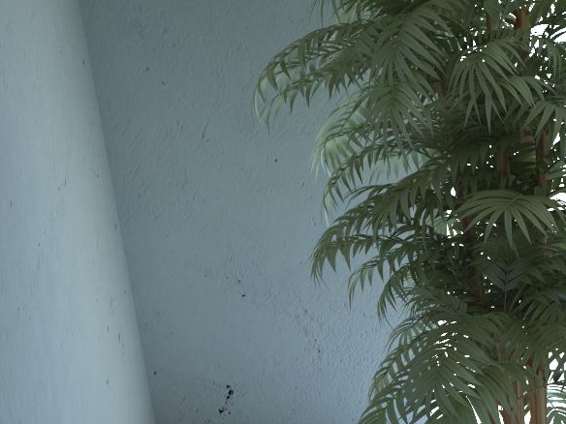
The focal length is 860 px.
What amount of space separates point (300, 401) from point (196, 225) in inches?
37.4

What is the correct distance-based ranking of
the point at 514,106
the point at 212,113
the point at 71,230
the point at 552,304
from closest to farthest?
the point at 514,106 < the point at 552,304 < the point at 71,230 < the point at 212,113

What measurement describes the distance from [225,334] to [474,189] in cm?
171

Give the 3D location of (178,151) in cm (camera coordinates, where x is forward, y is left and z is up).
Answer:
(278, 34, 20)

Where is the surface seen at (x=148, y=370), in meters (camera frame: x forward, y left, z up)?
(3.35, 0.53, -0.62)

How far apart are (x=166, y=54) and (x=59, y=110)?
49 centimetres

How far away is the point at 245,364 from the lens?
11.0ft

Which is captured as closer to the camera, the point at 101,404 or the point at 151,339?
the point at 101,404

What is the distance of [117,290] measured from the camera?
9.40 feet

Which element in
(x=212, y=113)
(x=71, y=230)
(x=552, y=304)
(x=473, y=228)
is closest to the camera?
(x=552, y=304)

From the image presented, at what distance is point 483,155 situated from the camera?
1.71m

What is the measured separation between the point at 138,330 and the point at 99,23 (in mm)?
1221

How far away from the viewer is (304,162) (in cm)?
282

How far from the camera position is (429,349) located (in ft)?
4.99

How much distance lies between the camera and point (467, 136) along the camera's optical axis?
5.86ft

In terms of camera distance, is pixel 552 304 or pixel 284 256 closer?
pixel 552 304

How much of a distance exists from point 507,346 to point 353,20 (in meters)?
0.85

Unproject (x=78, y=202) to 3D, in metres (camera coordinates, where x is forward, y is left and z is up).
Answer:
(2.37, 0.57, 0.03)

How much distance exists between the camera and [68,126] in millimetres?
2295

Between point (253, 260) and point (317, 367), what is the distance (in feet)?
1.89

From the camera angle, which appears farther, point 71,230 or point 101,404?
point 101,404

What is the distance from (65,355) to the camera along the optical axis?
217 centimetres

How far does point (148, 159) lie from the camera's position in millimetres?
2798
